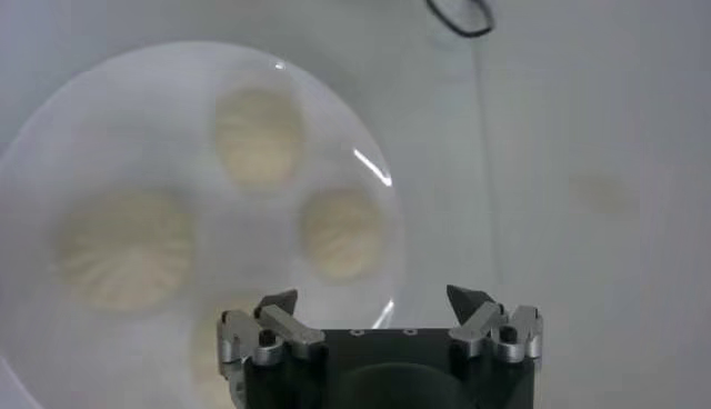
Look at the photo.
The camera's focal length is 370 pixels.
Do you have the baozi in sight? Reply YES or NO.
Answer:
YES
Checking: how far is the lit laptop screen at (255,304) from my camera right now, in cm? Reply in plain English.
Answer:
I don't see the lit laptop screen anywhere in the frame.
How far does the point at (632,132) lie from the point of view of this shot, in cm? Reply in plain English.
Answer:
The estimated depth of the point at (632,132) from the camera is 38.4 cm.
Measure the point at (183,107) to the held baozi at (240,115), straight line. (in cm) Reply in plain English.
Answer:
I'd need a view that shows the held baozi, and this one doesn't.
